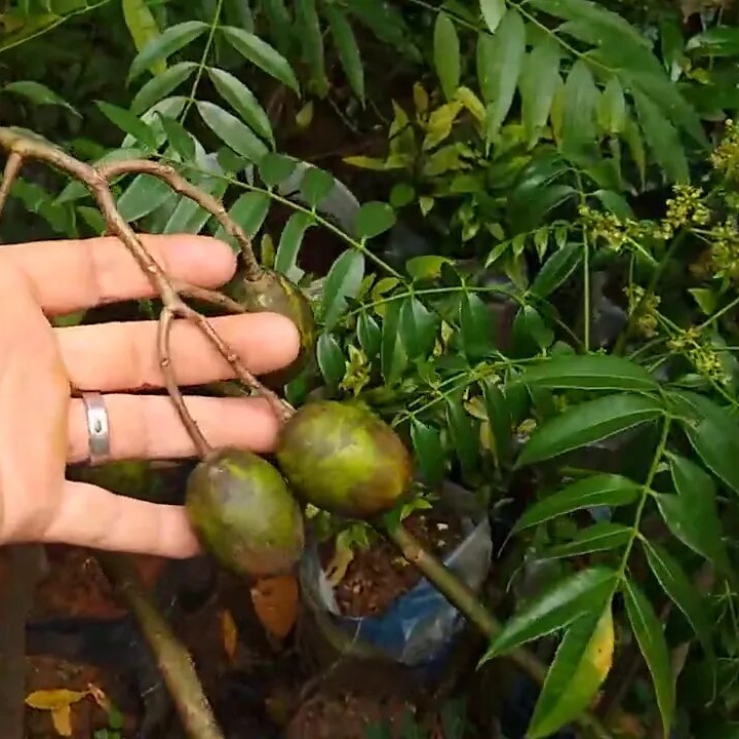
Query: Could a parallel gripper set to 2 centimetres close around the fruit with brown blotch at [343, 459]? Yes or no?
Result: No.
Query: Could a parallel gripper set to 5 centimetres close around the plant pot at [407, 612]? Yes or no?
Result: No.
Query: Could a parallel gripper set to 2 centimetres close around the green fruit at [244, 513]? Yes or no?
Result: No.
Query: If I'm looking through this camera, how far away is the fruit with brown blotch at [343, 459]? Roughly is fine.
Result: 53 centimetres.
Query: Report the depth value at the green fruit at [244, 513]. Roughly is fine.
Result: Maybe 53 centimetres.
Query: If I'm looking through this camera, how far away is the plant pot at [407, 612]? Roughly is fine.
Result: Its depth is about 83 centimetres.
